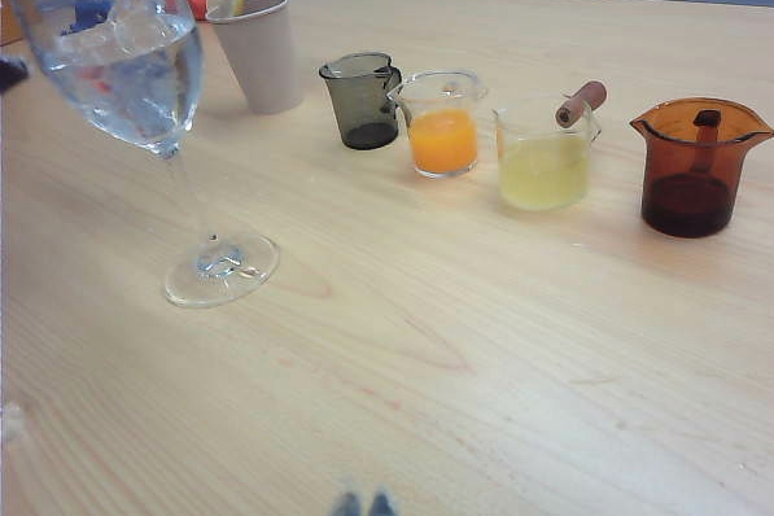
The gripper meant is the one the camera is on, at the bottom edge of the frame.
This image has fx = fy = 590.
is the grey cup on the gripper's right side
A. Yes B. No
B
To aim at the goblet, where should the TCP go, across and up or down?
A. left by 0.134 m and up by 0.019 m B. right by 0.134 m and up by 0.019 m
A
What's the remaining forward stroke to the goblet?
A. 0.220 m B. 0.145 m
A
